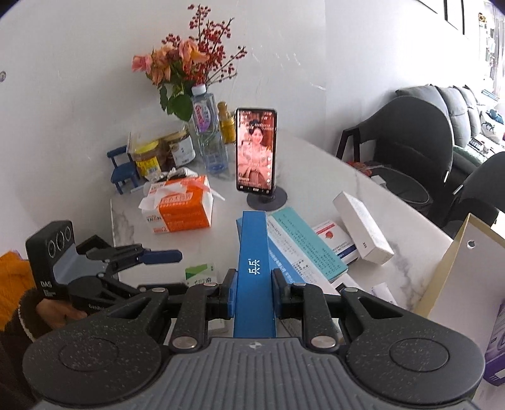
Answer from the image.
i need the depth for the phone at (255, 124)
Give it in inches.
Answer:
I'd say 15.3 inches.
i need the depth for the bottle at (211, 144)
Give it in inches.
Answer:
I'd say 21.5 inches.
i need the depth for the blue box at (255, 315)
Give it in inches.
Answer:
I'd say 4.3 inches.
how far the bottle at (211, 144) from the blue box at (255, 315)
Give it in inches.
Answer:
Straight line: 19.8 inches.
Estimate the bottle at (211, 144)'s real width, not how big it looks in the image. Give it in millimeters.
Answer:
Best guess: 54 millimeters.
